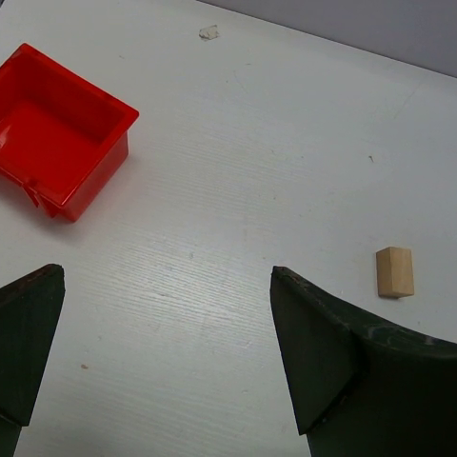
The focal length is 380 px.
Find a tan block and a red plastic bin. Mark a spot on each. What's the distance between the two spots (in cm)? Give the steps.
Tan block: at (393, 261), depth ≈ 39.3 cm
Red plastic bin: at (38, 126), depth ≈ 42.7 cm
Difference across the image ≈ 41.8 cm
Depth difference = 42.7 − 39.3 = 3.4 cm
Distance = √(difference across the image² + depth difference²) = √(41.8² + 3.4²) = 41.9 cm
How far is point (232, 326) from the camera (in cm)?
38.0
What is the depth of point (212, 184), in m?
0.428
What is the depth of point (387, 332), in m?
0.079
